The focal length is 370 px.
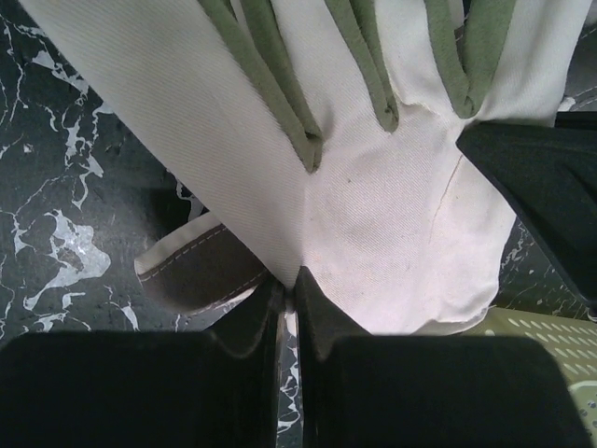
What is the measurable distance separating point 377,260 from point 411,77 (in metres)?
0.08

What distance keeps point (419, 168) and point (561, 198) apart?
0.168 ft

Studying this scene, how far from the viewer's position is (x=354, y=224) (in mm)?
152

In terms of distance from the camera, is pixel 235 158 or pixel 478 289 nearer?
pixel 235 158

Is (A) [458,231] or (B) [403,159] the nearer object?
(B) [403,159]

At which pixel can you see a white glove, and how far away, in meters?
(373, 215), 0.151 meters

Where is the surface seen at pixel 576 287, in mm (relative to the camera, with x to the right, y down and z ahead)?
(107, 23, 135)

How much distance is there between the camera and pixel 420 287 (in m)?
0.19

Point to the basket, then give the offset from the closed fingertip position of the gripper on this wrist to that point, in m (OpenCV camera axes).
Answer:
(550, 338), offset (0.203, 0.068, 0.132)

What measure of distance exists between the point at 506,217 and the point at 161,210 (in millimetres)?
169

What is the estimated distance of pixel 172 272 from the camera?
0.16m

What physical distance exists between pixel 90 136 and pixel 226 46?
76mm

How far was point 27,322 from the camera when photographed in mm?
185

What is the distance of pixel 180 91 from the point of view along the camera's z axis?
0.11 m

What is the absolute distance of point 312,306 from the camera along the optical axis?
9.7cm

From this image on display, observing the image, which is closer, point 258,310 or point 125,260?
point 258,310

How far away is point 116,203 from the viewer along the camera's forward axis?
168 mm

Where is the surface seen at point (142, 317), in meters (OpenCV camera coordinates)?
(-0.084, 0.051, 0.204)

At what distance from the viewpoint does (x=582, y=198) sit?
0.416 ft
